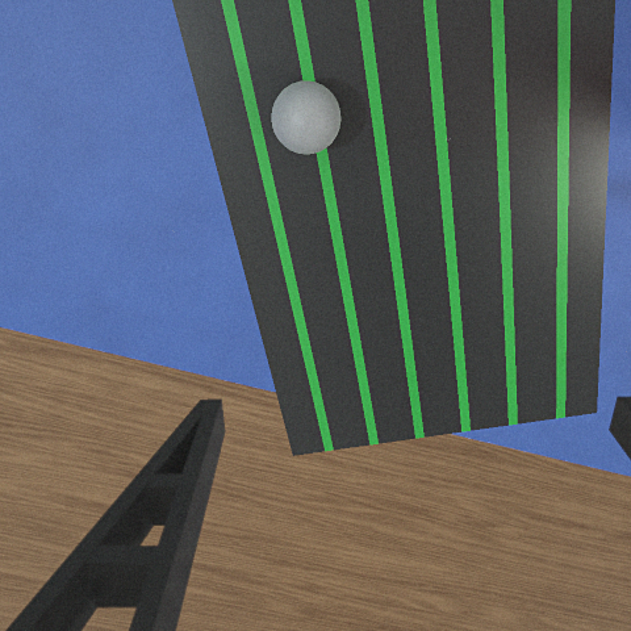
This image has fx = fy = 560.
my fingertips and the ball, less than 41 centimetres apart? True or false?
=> True
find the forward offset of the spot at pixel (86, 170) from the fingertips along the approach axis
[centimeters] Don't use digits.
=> Twenty-eight centimetres
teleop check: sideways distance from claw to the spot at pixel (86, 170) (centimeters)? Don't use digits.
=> Eighteen centimetres left
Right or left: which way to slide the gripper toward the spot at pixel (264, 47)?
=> Left
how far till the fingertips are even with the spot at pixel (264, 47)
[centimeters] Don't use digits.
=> Twenty-eight centimetres
